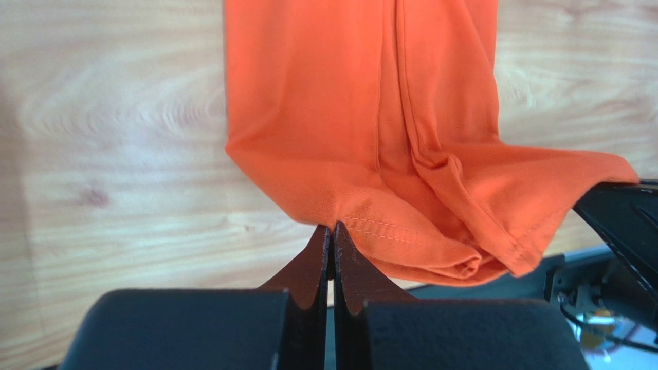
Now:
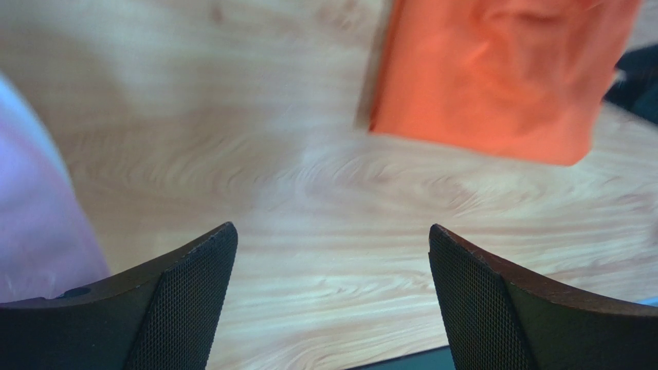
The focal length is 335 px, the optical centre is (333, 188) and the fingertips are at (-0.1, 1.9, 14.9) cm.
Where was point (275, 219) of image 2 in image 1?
[150, 152]
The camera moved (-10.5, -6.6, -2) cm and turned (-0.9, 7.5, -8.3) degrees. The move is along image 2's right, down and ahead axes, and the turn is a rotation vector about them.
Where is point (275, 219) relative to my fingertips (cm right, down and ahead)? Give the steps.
In image 1: (150, 152)
Lens distortion: small
Without the rotation = (150, 152) rotated by (0.9, -7.5, 8.3) degrees = (96, 112)
Disparity in x = 96 - 275 = -179 px
Pixels from centre = 96 - 333 = -237 px
Depth = (focal length * move right - pixels from centre * move ahead) / disparity = (335 * (-10.5) - (-237) * (-2)) / (-179) = (-3517.5 - 474) / (-179) = -3991.5 / (-179) = 22.3 cm
Right of the camera = (x - centre x) * depth / focal length = (275 - 333) * 22.3 / 335 = -3.9 cm
Down from the camera = (y - centre y) * depth / focal length = (219 - 188) * 22.3 / 335 = 2.1 cm
Offset = (right, down, depth) - fingertips = (-3.9, 2.1, 22.3) - (-0.1, 1.9, 14.9) = (-3.8, 0.2, 7.4) cm
Would the fingertips close on that exact spot? no
